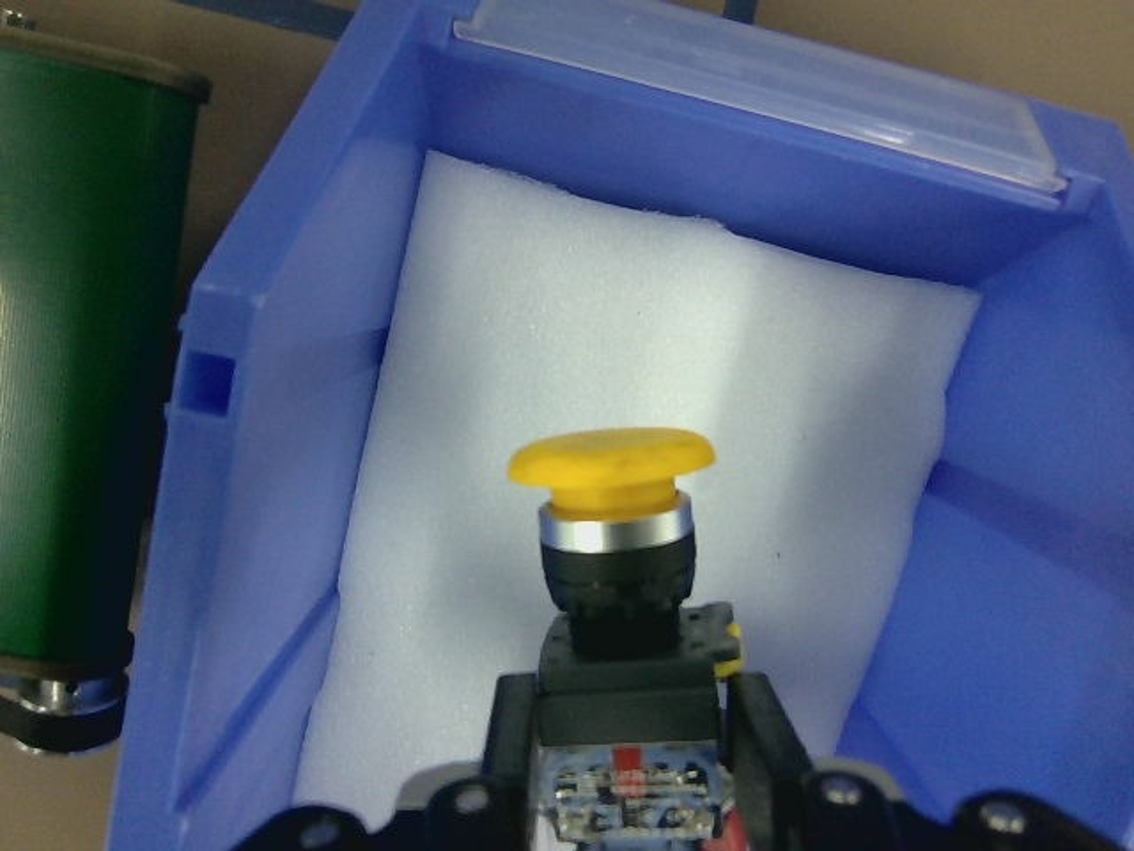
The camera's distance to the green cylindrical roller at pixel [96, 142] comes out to 7.8 in.
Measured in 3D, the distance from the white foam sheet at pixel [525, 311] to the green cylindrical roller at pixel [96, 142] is 4.6 in.
